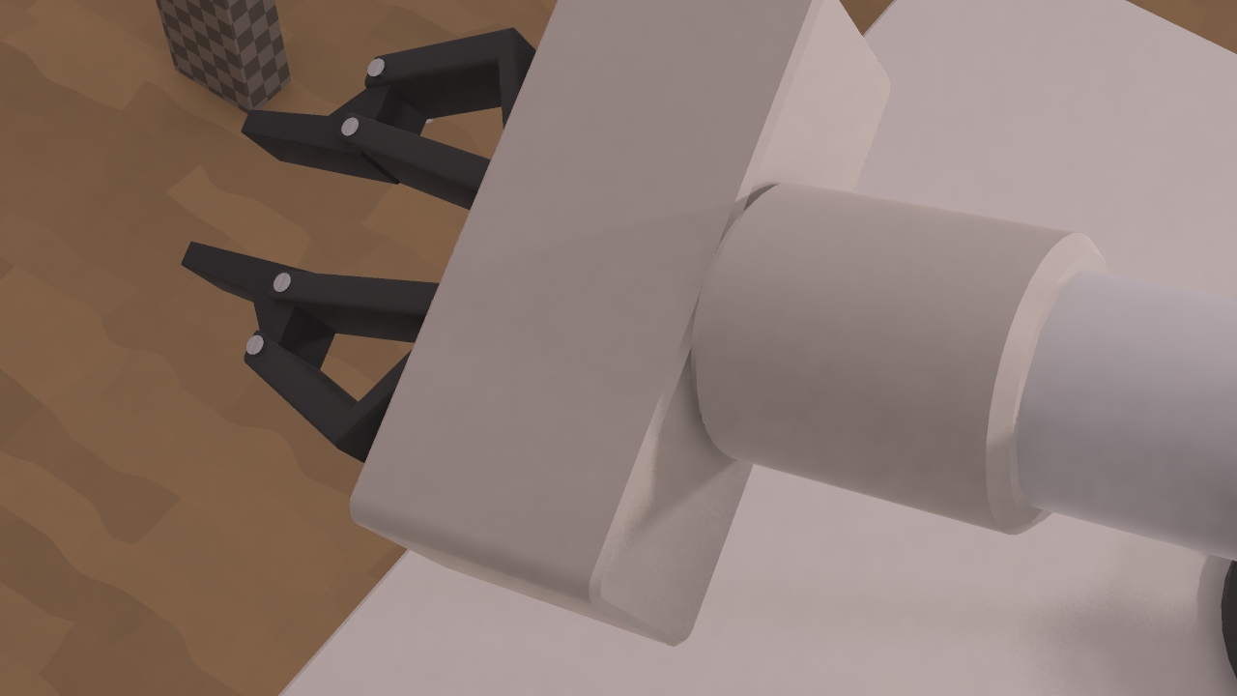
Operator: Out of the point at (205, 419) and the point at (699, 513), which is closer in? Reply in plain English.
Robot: Looking at the point at (205, 419) and the point at (699, 513), what sits nearer the lens is the point at (699, 513).
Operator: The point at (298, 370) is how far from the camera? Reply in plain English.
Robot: Seen from the camera, the point at (298, 370) lies at a depth of 37.9 cm.
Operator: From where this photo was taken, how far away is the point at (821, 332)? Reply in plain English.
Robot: From where the picture was taken, the point at (821, 332) is about 30.8 cm away.
